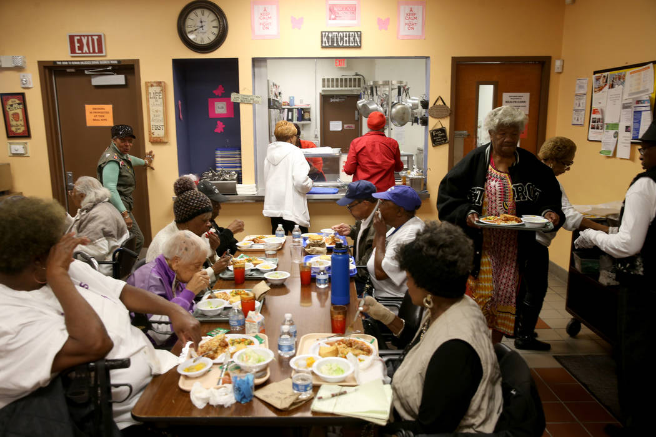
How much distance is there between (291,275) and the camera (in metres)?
3.00

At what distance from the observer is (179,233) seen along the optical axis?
235cm

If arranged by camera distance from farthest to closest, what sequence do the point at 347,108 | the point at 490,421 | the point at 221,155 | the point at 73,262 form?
1. the point at 347,108
2. the point at 221,155
3. the point at 73,262
4. the point at 490,421

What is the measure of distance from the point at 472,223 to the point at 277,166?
2.75 meters

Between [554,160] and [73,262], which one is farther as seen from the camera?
[554,160]

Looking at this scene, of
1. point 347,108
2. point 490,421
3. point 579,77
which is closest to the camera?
point 490,421

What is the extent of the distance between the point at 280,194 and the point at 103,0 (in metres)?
2.98

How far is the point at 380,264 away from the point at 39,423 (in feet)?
6.00

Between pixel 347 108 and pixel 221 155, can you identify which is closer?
pixel 221 155

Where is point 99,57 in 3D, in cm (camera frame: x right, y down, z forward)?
(-263, -185, 529)

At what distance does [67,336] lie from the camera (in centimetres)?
157

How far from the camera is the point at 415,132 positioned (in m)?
7.34

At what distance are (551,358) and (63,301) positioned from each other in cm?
333

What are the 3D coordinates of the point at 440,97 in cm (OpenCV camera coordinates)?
(131, -141, 538)

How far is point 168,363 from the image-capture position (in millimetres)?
1826

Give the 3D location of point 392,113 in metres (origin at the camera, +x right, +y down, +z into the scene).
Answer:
(0.79, -1.30, 5.71)

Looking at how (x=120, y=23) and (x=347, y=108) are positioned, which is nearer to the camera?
(x=120, y=23)

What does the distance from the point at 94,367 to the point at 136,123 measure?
14.9ft

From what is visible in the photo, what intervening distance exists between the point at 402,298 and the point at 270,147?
2.75 m

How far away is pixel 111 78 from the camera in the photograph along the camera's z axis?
5402 millimetres

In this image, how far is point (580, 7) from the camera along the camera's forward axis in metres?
4.91

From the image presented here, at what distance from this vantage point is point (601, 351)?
11.8 feet

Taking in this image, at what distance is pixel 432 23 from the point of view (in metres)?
5.25
